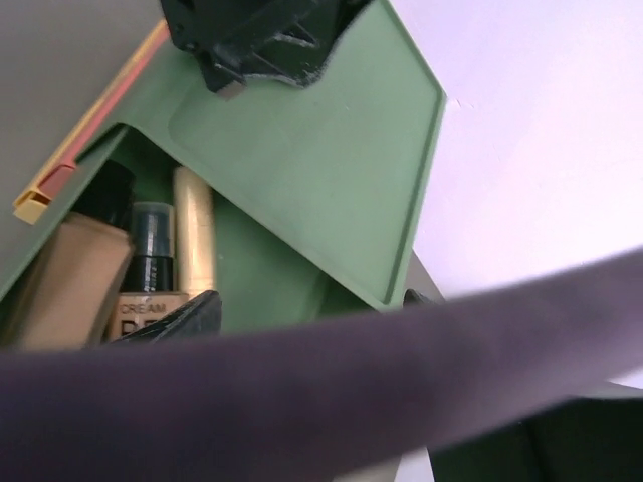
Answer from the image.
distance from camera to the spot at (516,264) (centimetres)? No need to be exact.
about 61 centimetres
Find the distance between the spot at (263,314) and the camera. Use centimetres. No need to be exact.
about 26 centimetres
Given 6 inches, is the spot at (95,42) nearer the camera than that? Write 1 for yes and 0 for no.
0
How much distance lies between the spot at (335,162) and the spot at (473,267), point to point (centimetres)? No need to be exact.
about 51 centimetres
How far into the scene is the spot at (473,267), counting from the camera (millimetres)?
about 665 millimetres
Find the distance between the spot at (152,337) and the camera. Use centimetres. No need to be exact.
about 9 centimetres
